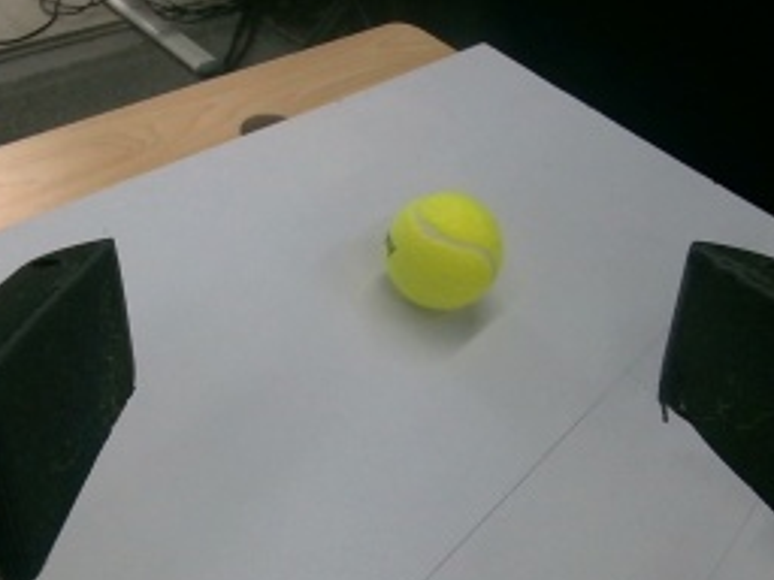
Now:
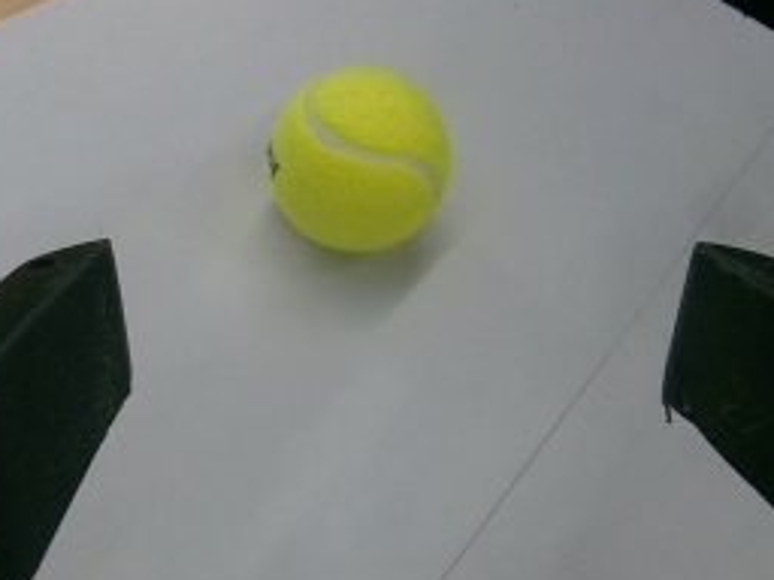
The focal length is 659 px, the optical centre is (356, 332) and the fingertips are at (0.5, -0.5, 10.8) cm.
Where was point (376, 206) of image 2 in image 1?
[456, 275]
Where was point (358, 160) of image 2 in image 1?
[447, 246]
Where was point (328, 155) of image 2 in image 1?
[428, 241]
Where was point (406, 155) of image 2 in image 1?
[477, 246]
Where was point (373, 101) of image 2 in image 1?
[459, 211]
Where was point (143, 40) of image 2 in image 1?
[291, 170]
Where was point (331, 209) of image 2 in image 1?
[425, 277]
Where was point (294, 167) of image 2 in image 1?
[406, 248]
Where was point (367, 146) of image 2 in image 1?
[453, 238]
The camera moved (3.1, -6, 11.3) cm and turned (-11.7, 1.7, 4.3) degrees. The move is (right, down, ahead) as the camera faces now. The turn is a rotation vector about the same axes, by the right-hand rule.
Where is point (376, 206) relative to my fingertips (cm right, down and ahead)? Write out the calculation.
In image 1: (456, 275)
Lens distortion: small
With the camera's turn undone = (456, 275) rotated by (11.7, -1.7, -4.3) degrees = (430, 129)
Disparity in y = 129 - 206 = -77 px
Pixels from centre = 129 - 332 = -203 px
Depth = (focal length × move down - pixels from centre × move ahead) / disparity = (659 × (-6) - (-203) × 11.3) / (-77) = (-3954 - (-2293.9)) / (-77) = -1660.1 / (-77) = 21.6 cm
Right of the camera = (x - centre x) × depth / focal length = (376 - 356) × 21.6 / 659 = 0.7 cm
Down from the camera = (y - centre y) × depth / focal length = (206 - 332) × 21.6 / 659 = -4.1 cm
Offset = (right, down, depth) - fingertips = (0.7, -4.1, 21.6) - (0.5, -0.5, 10.8) = (0.2, -3.6, 10.8) cm
Between the fingers? no
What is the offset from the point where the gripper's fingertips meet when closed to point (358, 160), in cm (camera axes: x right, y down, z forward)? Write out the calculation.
In image 1: (447, 246)
Lens distortion: small
With the camera's turn undone = (447, 246) rotated by (11.7, -1.7, -4.3) degrees = (419, 98)
Disparity in y = 98 - 160 = -62 px
Pixels from centre = 98 - 332 = -234 px
Depth = (focal length × move down - pixels from centre × move ahead) / disparity = (659 × (-6) - (-234) × 11.3) / (-62) = (-3954 - (-2644.2)) / (-62) = -1309.8 / (-62) = 21.1 cm
Right of the camera = (x - centre x) × depth / focal length = (358 - 356) × 21.1 / 659 = 0.1 cm
Down from the camera = (y - centre y) × depth / focal length = (160 - 332) × 21.1 / 659 = -5.5 cm
Offset = (right, down, depth) - fingertips = (0.1, -5.5, 21.1) - (0.5, -0.5, 10.8) = (-0.4, -5.0, 10.3) cm
Between the fingers? no
